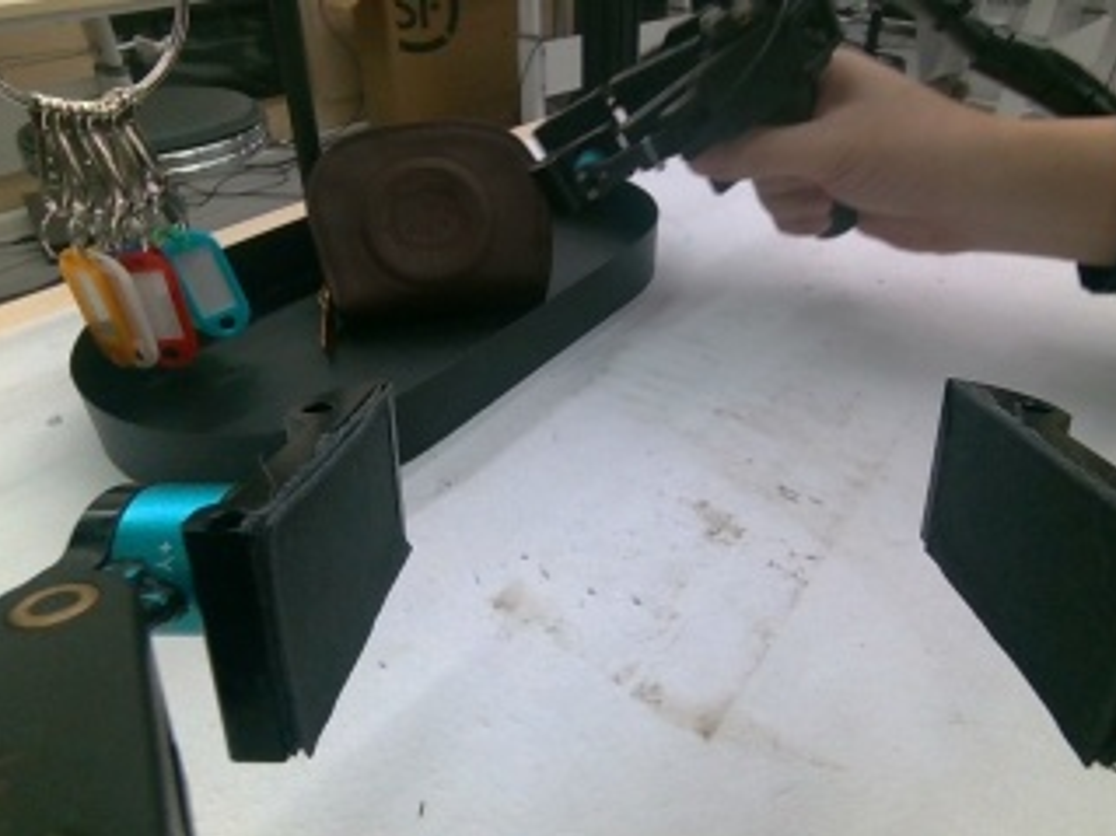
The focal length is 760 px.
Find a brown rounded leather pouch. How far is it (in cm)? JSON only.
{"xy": [425, 204], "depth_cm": 32.2}
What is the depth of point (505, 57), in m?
2.565
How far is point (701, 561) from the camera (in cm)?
24.3
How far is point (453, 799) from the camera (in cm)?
18.1
